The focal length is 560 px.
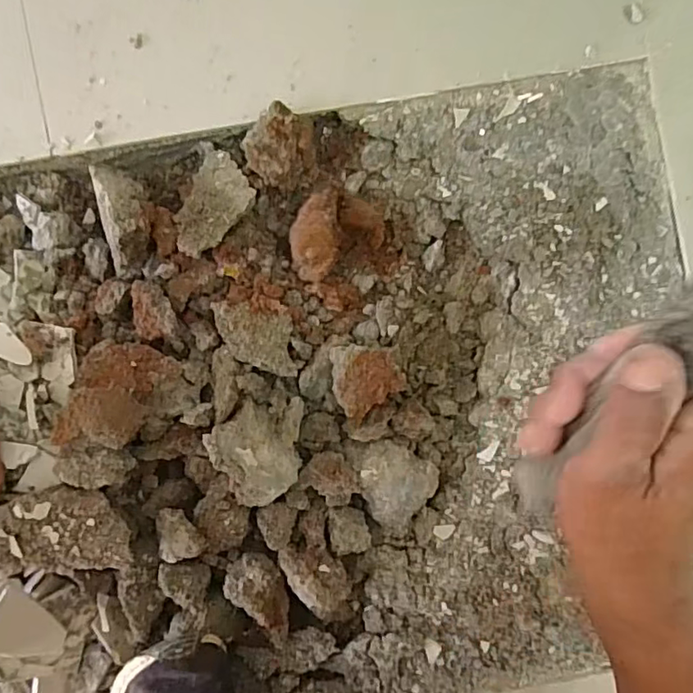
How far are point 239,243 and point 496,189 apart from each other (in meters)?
0.264

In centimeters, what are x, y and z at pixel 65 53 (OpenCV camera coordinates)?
(-26.9, -27.9, 53.0)

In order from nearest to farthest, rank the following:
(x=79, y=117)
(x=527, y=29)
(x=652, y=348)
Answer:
(x=652, y=348), (x=79, y=117), (x=527, y=29)

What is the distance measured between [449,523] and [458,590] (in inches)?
2.69

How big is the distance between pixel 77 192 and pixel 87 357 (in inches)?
7.02

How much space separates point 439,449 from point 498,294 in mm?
172

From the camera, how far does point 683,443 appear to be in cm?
26.3

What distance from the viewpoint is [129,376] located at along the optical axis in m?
0.496

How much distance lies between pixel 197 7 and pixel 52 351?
1.175ft

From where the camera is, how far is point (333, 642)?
0.543 meters

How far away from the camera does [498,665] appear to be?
571 millimetres

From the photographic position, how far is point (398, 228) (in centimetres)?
60.0

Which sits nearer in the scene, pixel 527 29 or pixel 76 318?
pixel 76 318

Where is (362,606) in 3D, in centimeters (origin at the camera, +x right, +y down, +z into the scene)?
(1.6, 26.5, 56.3)

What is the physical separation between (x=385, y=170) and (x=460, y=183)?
76 mm

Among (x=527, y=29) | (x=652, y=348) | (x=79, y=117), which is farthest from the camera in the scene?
(x=527, y=29)

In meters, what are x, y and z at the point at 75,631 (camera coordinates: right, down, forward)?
(-0.252, 0.265, 0.489)

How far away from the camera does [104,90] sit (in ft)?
1.756

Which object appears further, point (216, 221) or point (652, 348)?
point (216, 221)

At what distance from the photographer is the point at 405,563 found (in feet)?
1.842

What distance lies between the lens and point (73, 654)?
0.494m

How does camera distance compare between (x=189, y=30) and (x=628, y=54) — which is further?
(x=628, y=54)

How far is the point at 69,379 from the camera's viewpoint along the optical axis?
51.3 centimetres
